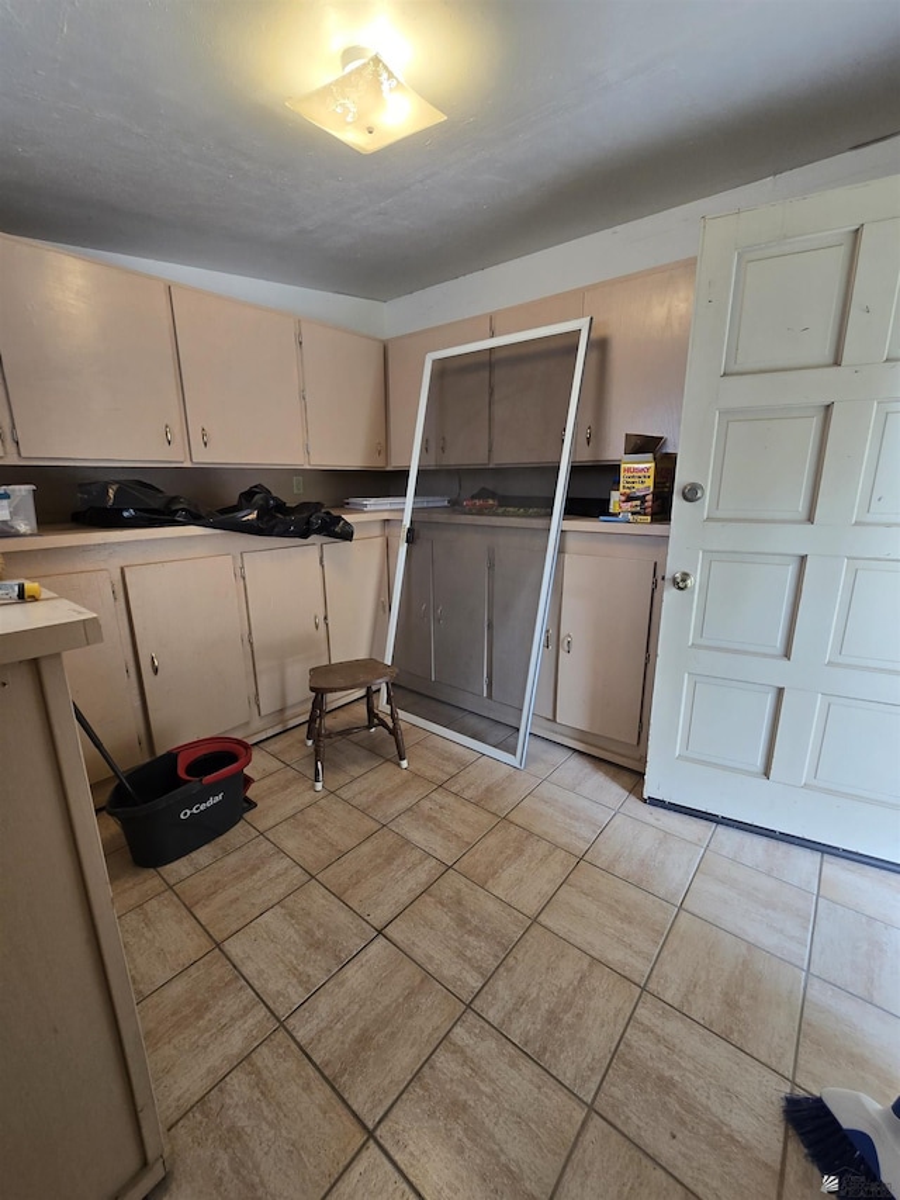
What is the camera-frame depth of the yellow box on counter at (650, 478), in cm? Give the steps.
Opposite edges: (648, 434), (639, 522)
Real size across the view: about 37.6 cm
Size in pixels = sqrt((648 - 639)^2 + (522 - 434)^2) = 88 px
Focal length: about 490 px
Depth = focal length * real size / size in pixels = 490 * 37.6 / 88 = 209.4 cm
